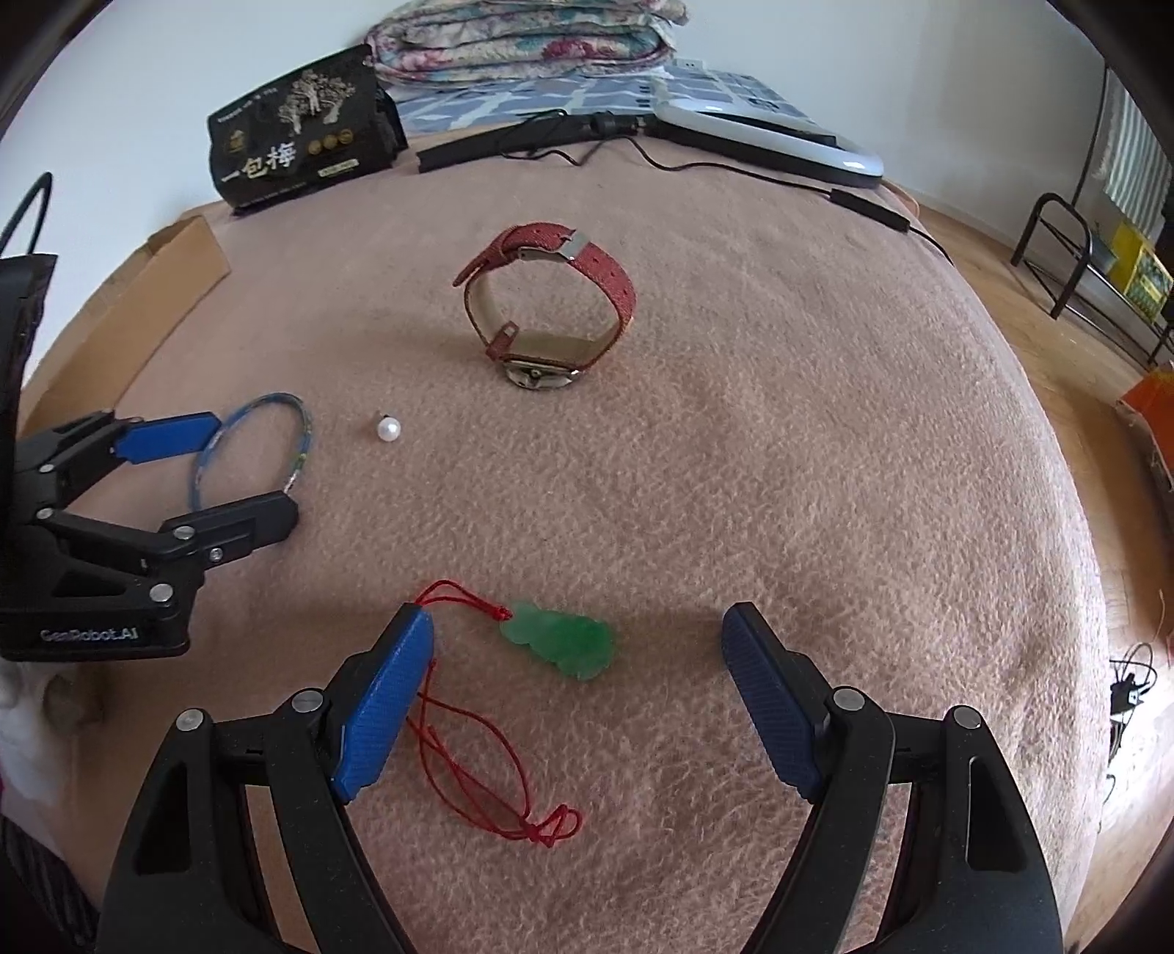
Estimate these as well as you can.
Question: Would a sticker reading 'bigger of the pair' be misplaced if it went on the red-strapped watch rather than the green pendant?
Answer: no

Question: If the photo were rotated 90 degrees clockwise, which would be further left: the red-strapped watch or the green pendant?
Answer: the green pendant

Question: Suppose the image is mirrored top-to-bottom; is the green pendant then positioned lower in it than the red-strapped watch?
Answer: no

